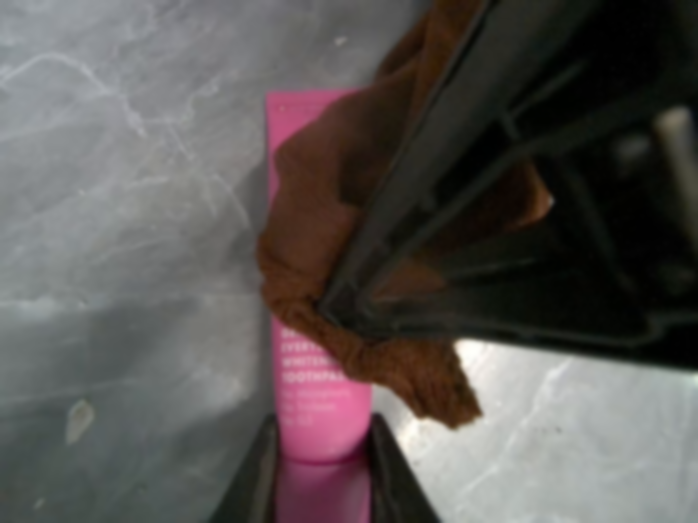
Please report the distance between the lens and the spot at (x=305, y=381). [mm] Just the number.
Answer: 87
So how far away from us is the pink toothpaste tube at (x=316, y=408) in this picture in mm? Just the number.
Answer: 86
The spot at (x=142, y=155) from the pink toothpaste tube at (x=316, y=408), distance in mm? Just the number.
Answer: 116
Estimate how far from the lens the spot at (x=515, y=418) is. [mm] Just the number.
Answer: 113
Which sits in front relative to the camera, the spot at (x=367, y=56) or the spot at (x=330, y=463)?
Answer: spot at (x=330, y=463)
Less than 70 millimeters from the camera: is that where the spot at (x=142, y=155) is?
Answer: no
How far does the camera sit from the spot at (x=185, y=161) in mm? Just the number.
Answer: 118
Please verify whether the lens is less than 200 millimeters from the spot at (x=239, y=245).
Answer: yes
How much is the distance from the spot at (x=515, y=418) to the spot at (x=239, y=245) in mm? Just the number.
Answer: 123
